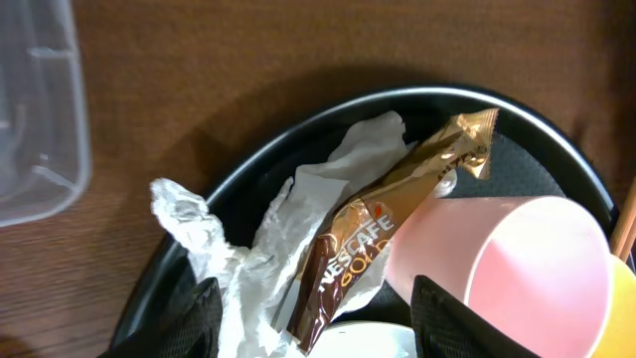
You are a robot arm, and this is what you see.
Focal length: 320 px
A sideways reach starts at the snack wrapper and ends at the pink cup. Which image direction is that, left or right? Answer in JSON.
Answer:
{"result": "right"}
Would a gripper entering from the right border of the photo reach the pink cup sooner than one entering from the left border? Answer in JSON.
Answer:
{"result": "yes"}
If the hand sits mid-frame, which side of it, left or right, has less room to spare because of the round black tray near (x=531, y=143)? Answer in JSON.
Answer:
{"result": "right"}
